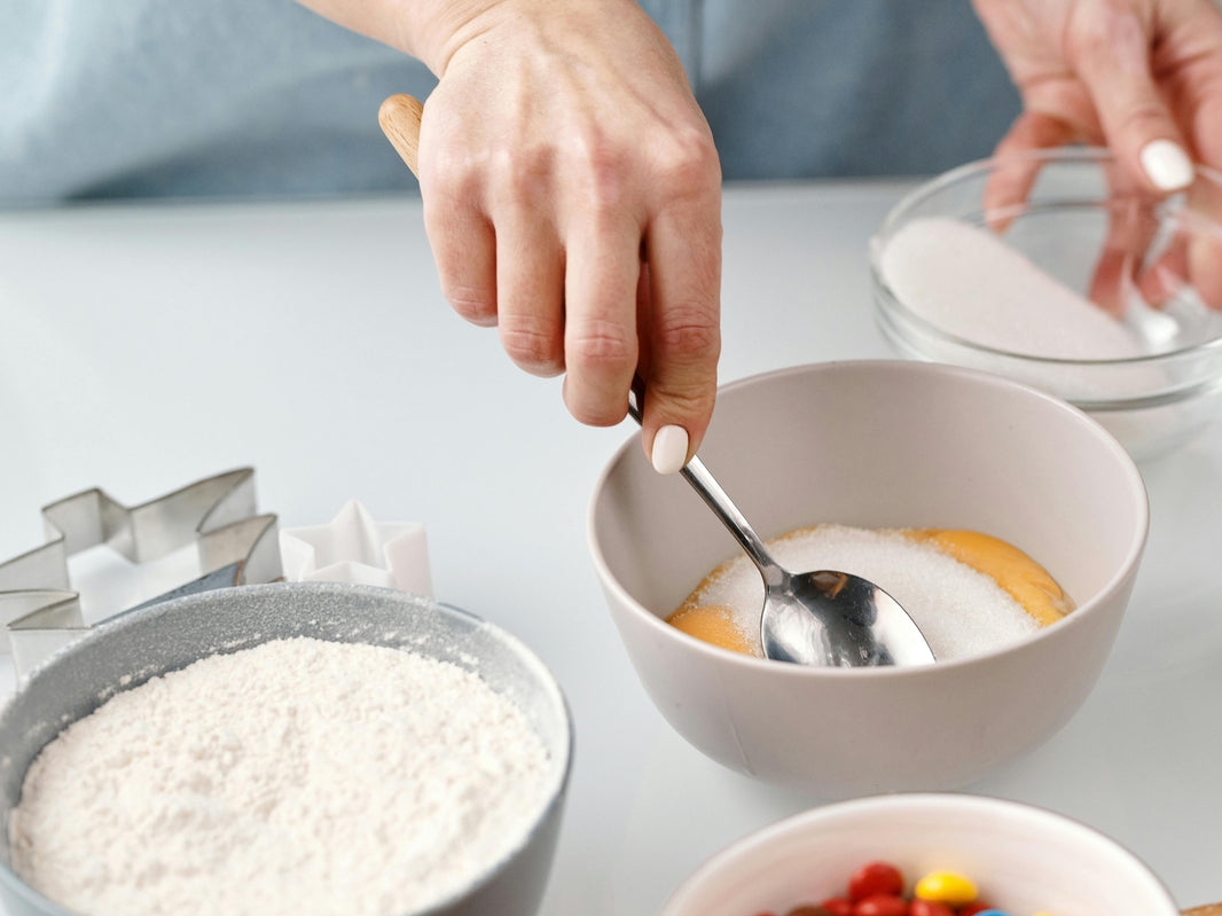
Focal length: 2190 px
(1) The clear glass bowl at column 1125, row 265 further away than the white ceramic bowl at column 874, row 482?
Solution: Yes
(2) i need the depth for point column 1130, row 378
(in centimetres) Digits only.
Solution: 66.6
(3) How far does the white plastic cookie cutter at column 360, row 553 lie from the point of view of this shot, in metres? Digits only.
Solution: 0.625
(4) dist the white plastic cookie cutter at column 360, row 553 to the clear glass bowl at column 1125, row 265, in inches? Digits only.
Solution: 12.1
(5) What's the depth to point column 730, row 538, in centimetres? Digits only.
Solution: 62.7
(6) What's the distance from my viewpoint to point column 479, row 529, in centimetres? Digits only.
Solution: 67.3
